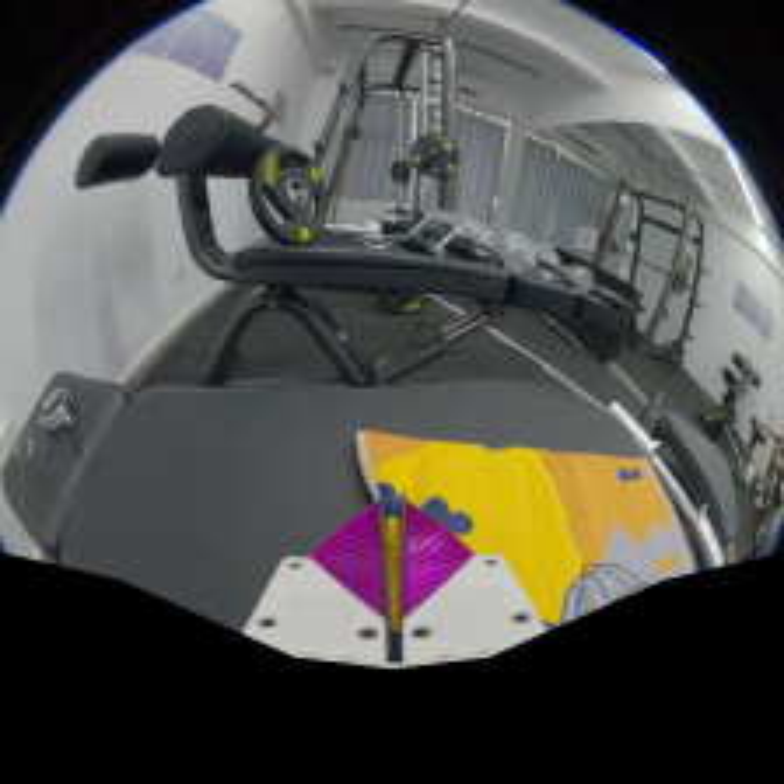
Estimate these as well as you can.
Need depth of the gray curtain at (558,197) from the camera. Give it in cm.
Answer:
382.4 centimetres.
